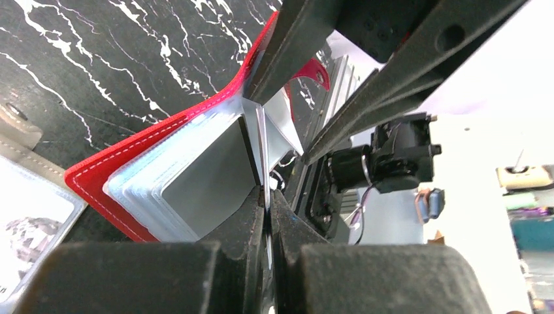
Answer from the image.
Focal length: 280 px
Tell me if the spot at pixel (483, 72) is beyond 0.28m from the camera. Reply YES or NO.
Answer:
YES
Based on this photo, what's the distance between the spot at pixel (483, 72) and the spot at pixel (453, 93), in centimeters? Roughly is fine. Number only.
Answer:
6
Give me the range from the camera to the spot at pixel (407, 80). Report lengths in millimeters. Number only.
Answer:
116
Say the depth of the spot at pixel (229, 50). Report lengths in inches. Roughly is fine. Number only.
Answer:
13
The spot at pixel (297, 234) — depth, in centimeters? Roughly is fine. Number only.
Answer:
8
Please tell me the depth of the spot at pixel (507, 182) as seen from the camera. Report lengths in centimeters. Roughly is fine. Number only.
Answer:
235
